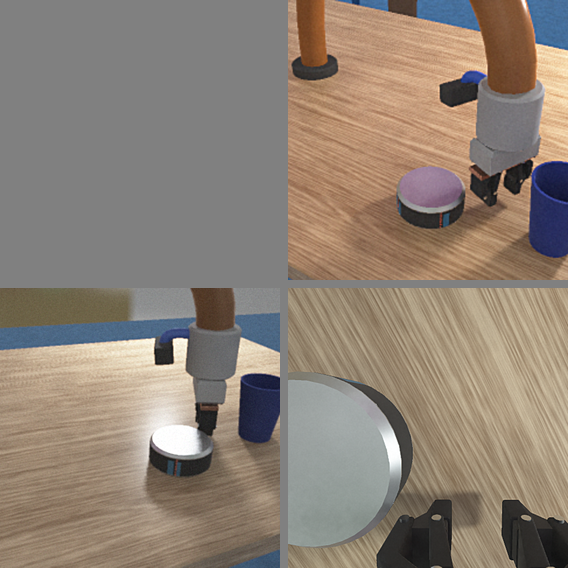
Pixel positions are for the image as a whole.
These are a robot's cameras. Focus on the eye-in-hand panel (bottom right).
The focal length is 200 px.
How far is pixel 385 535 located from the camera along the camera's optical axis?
136 mm

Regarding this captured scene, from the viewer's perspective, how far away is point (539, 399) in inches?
4.40

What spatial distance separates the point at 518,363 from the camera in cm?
11.1

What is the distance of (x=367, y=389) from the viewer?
10.6 centimetres

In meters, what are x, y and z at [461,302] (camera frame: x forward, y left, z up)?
(0.111, -0.019, 0.071)

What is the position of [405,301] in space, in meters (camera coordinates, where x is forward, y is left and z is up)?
(0.116, 0.012, 0.072)

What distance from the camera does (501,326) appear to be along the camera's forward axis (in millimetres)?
110

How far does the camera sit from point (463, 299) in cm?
11.1

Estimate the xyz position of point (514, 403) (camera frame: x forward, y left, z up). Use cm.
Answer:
(11.4, -5.3, 1.5)

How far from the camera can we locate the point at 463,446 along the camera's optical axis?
4.80 inches

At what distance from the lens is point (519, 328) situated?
10.8 cm

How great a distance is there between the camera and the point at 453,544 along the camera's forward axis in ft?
0.431
